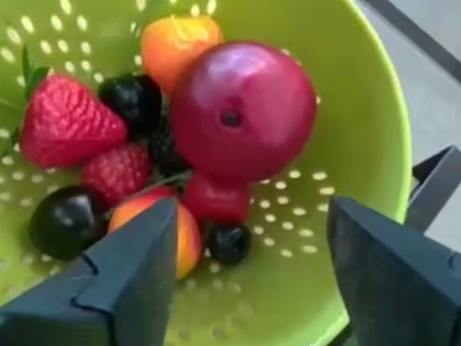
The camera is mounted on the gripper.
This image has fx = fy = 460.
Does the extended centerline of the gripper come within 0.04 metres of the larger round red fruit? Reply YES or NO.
YES.

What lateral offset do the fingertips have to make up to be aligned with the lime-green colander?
For the fingers to line up with the lime-green colander, the hand should shift 0.055 metres to the left.

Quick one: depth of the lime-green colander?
The distance between the lens and the lime-green colander is 0.172 metres.

